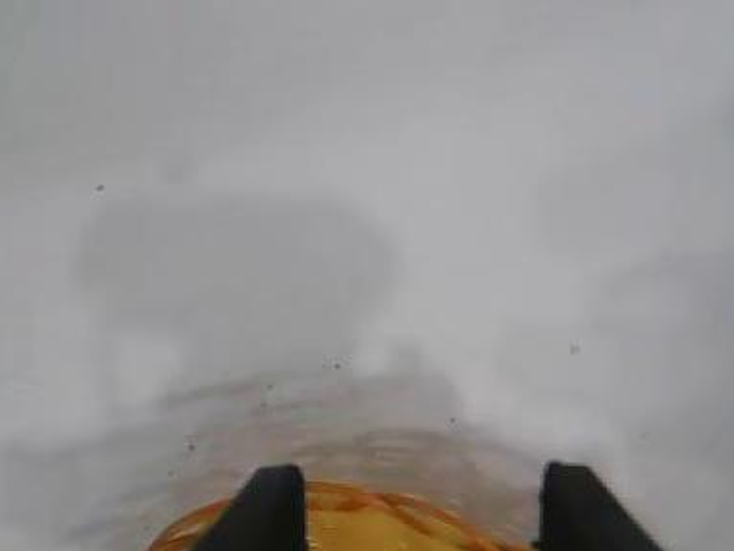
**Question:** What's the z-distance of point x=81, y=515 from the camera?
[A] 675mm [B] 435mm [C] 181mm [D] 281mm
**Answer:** D

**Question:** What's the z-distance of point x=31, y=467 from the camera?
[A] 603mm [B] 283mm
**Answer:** B

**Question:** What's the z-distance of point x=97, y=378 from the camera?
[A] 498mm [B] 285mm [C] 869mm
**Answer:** B

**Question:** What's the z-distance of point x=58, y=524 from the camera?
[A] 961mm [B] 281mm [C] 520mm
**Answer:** B

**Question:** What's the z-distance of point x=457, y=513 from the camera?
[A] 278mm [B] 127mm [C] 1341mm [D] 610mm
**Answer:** A

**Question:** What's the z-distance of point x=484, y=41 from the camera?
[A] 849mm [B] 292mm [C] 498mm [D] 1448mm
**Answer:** B

